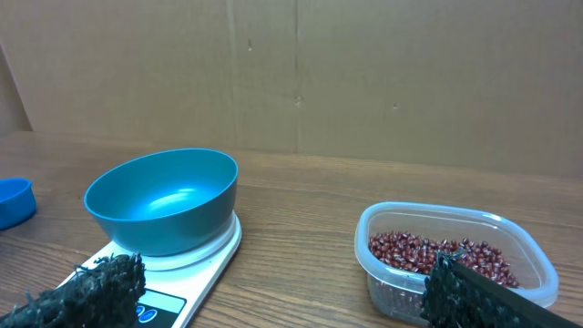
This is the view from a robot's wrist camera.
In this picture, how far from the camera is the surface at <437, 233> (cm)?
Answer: 32.3 centimetres
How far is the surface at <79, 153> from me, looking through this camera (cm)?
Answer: 69.7 centimetres
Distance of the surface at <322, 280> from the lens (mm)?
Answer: 327 millimetres
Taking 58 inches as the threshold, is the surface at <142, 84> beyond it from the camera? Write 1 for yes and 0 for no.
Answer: 0
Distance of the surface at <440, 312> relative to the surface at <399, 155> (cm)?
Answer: 53.6 centimetres
